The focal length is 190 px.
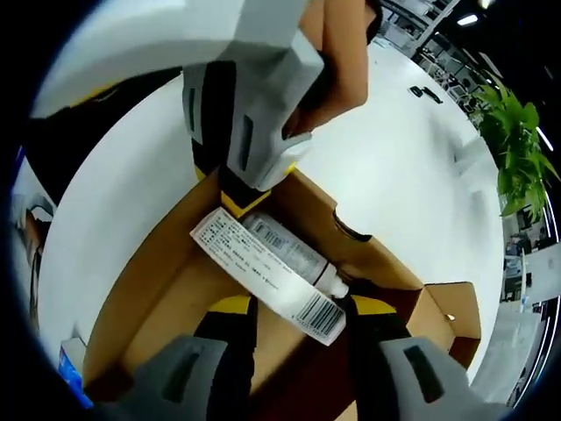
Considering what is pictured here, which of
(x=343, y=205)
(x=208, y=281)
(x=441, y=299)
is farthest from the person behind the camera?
(x=343, y=205)

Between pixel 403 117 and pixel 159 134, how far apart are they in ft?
1.580

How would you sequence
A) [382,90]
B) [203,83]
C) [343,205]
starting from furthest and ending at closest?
[382,90] → [343,205] → [203,83]

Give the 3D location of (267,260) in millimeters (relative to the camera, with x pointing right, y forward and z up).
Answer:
(-16, 111, -29)

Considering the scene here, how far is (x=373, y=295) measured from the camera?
139 mm

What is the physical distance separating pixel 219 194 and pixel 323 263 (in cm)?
10.1

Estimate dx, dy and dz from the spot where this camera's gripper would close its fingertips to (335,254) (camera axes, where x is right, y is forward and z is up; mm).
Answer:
(22, 16, 23)

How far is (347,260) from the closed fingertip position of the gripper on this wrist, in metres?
0.038

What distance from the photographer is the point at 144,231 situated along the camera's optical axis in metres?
0.149

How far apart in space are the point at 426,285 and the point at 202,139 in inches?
6.89

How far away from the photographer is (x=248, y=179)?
82 millimetres

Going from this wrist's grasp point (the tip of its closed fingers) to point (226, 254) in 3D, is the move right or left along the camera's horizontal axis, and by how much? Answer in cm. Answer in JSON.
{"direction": "left", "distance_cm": 5.2}

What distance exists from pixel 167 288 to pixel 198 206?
0.344ft

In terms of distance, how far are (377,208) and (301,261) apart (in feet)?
0.456

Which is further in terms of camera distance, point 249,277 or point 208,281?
point 208,281

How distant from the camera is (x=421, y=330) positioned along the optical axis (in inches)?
3.80

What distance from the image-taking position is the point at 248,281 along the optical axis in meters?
0.104

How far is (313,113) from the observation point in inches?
2.58

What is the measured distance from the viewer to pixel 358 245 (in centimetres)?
11.3

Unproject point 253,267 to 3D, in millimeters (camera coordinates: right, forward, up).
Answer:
(-24, 107, -32)

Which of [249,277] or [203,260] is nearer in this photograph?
[249,277]

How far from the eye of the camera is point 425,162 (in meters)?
0.301

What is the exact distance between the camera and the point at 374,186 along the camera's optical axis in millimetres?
238

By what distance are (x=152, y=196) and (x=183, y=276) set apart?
0.318 ft

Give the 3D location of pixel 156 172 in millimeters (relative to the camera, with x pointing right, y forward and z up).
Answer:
(-161, 169, 49)

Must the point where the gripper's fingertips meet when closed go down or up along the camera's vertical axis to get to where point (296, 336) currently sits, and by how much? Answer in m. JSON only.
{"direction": "down", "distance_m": 0.068}

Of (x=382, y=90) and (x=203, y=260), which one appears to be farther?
(x=382, y=90)
